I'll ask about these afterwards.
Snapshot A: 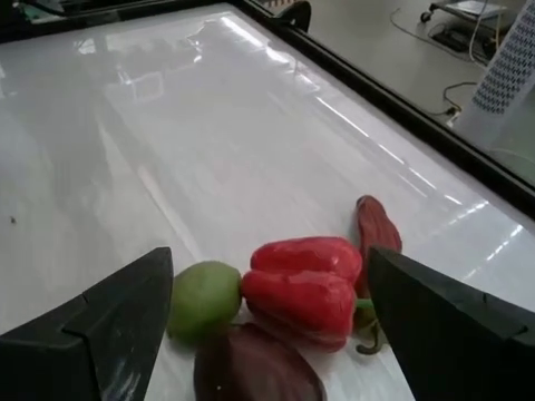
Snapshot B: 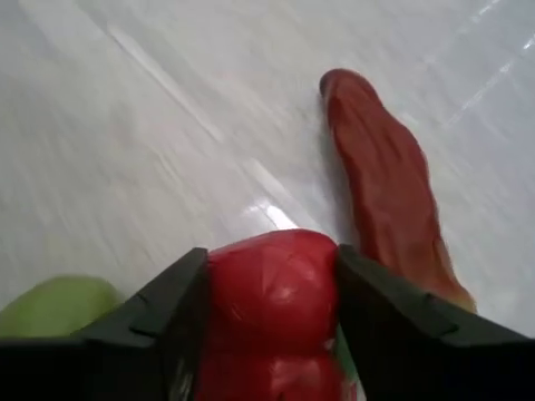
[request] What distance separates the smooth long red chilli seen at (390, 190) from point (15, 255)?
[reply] A straight line from the smooth long red chilli seen at (390, 190) to point (15, 255) would be 168 mm long.
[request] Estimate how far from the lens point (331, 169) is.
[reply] Measured from the camera, point (331, 169) is 171 mm away.
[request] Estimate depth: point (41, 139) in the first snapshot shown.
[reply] From the look of it, point (41, 139) in the first snapshot shown is 351 mm from the camera.
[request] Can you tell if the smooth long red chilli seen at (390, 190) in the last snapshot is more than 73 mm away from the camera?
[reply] yes
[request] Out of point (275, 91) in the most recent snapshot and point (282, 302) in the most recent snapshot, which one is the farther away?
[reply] Depth comparison of point (275, 91) in the most recent snapshot and point (282, 302) in the most recent snapshot: the farther is point (275, 91) in the most recent snapshot.
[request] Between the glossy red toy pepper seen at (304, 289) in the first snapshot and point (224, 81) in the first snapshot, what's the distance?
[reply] In the real scene, the glossy red toy pepper seen at (304, 289) in the first snapshot and point (224, 81) in the first snapshot are separated by 332 mm, point to point.
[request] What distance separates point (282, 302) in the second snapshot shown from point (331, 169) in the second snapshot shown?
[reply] The real-world distance between point (282, 302) in the second snapshot shown and point (331, 169) in the second snapshot shown is approximately 97 mm.
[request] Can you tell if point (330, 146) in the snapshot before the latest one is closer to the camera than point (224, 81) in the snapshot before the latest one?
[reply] yes
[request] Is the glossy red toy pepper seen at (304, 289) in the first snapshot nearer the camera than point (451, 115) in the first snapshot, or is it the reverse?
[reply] Depth-wise, of the glossy red toy pepper seen at (304, 289) in the first snapshot and point (451, 115) in the first snapshot, the nearer is the glossy red toy pepper seen at (304, 289) in the first snapshot.
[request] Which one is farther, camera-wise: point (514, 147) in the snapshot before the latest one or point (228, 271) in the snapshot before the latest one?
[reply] Of point (514, 147) in the snapshot before the latest one and point (228, 271) in the snapshot before the latest one, the one sitting further away is point (514, 147) in the snapshot before the latest one.
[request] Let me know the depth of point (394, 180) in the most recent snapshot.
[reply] The distance from the camera to point (394, 180) in the most recent snapshot is 143 mm.
